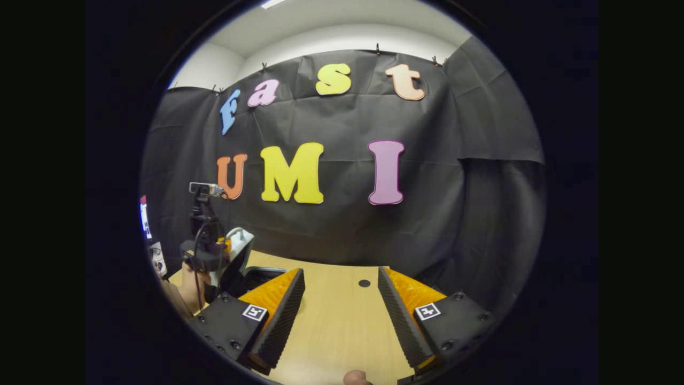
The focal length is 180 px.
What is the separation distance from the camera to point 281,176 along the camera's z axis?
2.592 ft

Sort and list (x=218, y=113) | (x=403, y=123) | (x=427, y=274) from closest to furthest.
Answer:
(x=403, y=123) < (x=427, y=274) < (x=218, y=113)

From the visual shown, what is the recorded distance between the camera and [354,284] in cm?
65.7

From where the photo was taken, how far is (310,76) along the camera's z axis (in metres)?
0.711

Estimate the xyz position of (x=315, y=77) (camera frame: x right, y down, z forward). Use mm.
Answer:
(-163, -754, 710)

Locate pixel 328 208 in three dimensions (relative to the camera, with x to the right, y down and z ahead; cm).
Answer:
(-6.9, 7.0, 76.8)

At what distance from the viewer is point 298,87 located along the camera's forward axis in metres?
0.731

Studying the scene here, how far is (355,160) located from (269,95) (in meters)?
0.713

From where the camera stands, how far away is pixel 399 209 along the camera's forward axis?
29.08 inches

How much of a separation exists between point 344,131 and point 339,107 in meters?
0.156

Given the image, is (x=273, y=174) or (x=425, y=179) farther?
(x=273, y=174)

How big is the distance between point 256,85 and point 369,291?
149.5 centimetres

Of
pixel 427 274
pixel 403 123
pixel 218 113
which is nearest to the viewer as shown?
pixel 403 123

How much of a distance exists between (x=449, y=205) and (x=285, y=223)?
2.749 feet

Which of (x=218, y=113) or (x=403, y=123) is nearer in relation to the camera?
(x=403, y=123)

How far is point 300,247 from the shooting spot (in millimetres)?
835

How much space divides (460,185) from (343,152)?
24.10 inches

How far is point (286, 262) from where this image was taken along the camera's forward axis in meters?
0.829

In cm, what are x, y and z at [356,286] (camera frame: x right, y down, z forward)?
(5.7, 45.8, 63.5)

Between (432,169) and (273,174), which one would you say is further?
(273,174)

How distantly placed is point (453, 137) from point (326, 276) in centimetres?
101.9

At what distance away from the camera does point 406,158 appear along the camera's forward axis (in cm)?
68.6

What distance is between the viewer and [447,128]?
0.672m
